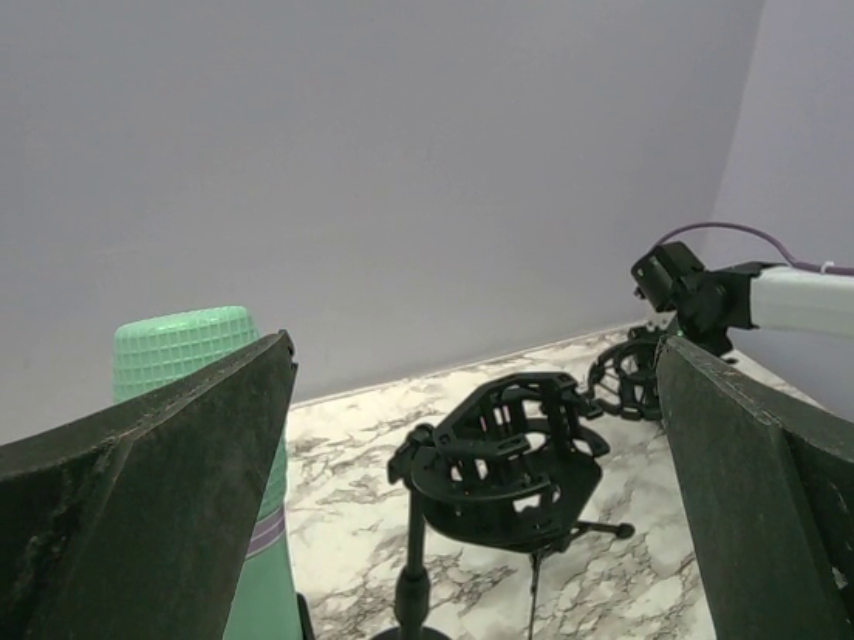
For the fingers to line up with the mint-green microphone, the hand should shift 9 cm to the left.
